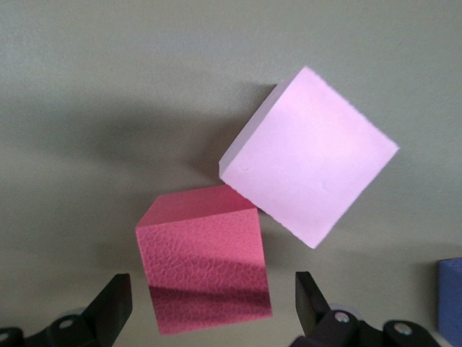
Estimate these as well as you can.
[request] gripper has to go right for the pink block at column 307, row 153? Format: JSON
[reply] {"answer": true}
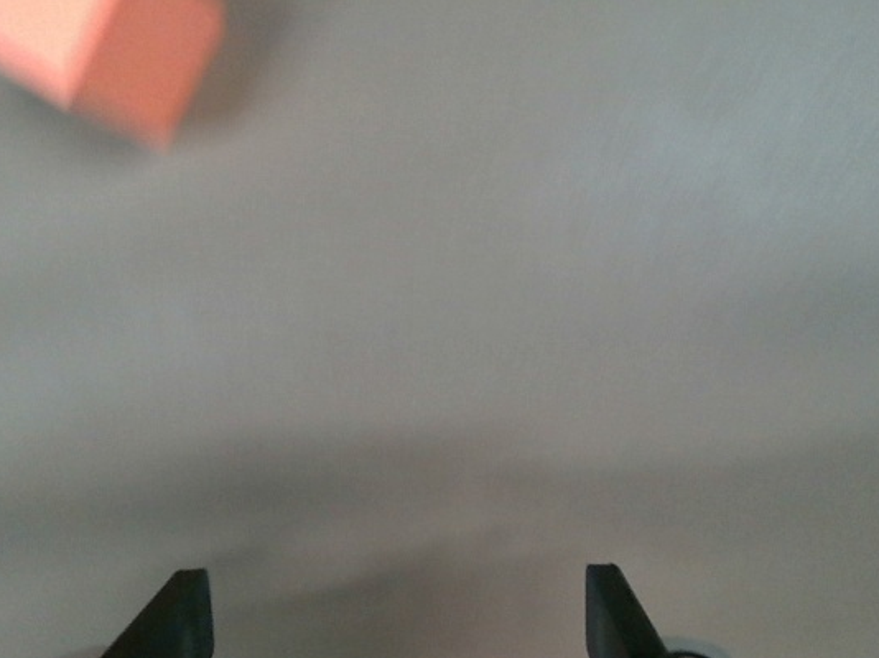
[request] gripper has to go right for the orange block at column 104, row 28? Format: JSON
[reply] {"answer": false}
